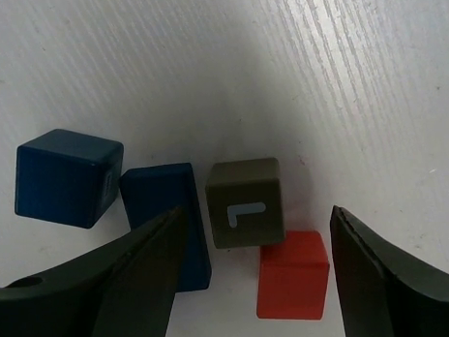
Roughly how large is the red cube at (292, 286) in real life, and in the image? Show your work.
Actual span ≈ 3.9 cm
Edges: (291, 319), (296, 232)
Apparent span = √((296 − 291)² + (319 − 232)²) = 87 px
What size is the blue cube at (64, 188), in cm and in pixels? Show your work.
Actual span ≈ 3.8 cm
Edges: (58, 222), (74, 133)
Apparent span = √((74 − 58)² + (222 − 133)²) = 90 px
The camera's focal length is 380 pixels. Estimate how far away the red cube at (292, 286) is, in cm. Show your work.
Depth = focal length × actual span / apparent span = 380 × 3.9 / 87 = 17.0 cm
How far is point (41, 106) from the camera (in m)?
0.162
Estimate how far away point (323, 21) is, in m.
0.155
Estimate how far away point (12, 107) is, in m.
0.161
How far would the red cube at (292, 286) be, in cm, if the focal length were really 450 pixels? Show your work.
Depth = focal length × actual span / apparent span = 450 × 3.9 / 87 = 20.2 cm
